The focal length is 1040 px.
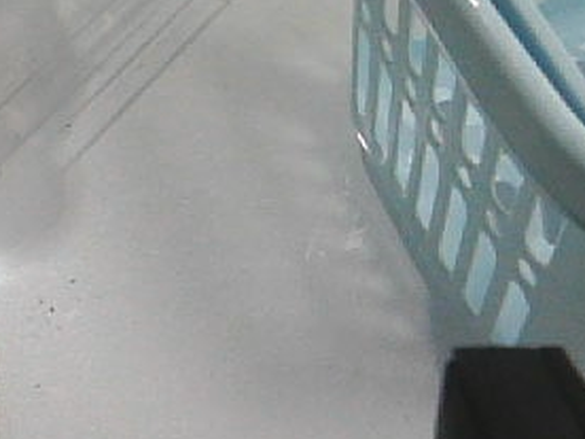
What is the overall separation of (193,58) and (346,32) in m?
0.074

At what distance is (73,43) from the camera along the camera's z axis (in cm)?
47.7

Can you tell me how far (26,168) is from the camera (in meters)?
0.439

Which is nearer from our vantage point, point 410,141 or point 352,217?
point 410,141

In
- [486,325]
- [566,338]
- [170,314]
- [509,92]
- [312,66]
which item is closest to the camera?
[509,92]

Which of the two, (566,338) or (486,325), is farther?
(486,325)

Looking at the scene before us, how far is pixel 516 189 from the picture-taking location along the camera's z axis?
31.5cm

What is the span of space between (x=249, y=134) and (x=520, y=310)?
0.161 metres

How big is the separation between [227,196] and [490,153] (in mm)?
153

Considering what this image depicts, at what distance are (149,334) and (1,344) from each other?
0.186 ft

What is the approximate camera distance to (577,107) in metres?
0.238

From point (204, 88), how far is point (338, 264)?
106 mm

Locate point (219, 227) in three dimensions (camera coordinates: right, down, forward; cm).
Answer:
(-3.0, 0.4, 43.0)

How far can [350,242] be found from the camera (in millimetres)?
430

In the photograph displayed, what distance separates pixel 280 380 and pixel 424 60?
0.448 feet

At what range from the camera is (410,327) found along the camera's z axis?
412 mm

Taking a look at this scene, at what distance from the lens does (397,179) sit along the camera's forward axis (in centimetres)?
41.2

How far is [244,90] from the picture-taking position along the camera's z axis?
46.9 centimetres

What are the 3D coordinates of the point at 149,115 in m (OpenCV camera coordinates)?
(-0.064, -0.046, 0.458)

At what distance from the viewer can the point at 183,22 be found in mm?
488

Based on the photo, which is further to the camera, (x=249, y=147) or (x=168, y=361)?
(x=249, y=147)

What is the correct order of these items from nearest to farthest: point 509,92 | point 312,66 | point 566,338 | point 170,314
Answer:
point 509,92
point 566,338
point 170,314
point 312,66

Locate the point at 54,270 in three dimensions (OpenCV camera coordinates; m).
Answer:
(-0.096, 0.020, 0.414)
